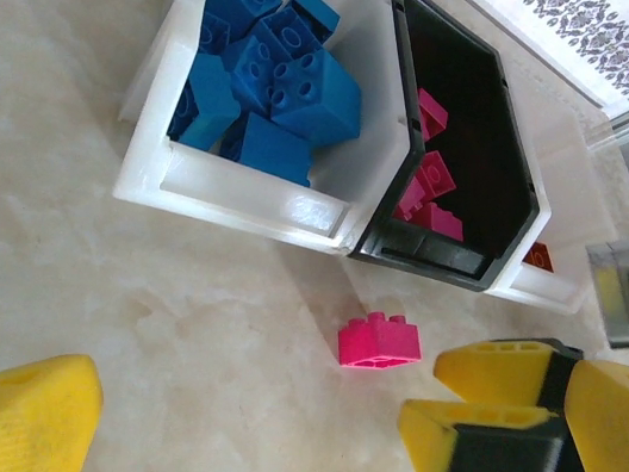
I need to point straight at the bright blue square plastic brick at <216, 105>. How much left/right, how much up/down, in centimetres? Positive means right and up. [-5.2, 2.3]
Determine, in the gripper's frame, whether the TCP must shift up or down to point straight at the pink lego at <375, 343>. down
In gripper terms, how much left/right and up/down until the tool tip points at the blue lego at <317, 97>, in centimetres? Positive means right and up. [-0.8, 2.2]
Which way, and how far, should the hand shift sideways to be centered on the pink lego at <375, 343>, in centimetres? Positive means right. 2.2
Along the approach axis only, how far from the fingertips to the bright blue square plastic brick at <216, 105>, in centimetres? 13.6
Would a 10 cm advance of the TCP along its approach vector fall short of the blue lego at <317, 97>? Yes.
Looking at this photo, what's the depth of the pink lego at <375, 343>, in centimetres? 23.6
